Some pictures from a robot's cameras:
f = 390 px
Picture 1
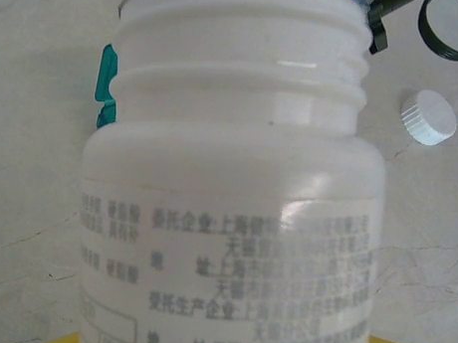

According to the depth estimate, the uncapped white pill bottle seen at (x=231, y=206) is 48 mm from the camera.
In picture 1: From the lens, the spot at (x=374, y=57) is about 326 mm away.
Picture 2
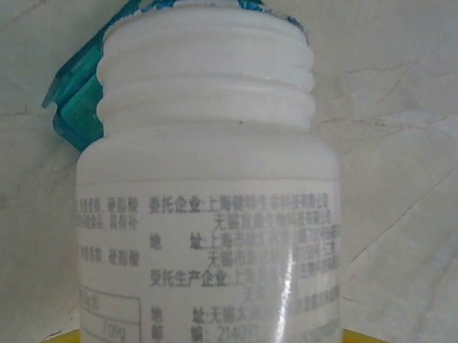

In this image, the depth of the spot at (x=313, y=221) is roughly 58 mm.
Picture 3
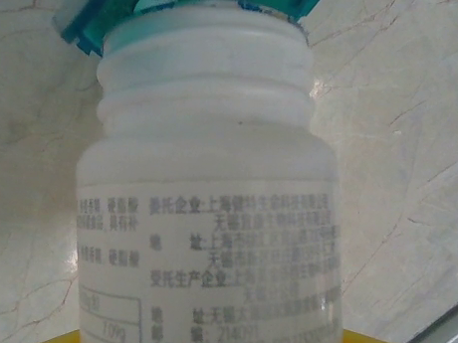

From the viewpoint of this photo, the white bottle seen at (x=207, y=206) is 52 mm away.
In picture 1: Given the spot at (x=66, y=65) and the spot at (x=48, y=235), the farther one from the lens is the spot at (x=66, y=65).
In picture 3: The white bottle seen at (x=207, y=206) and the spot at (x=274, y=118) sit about 18 mm from each other.
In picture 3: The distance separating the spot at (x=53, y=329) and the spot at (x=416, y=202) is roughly 155 mm.
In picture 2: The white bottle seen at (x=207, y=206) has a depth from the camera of 51 mm.
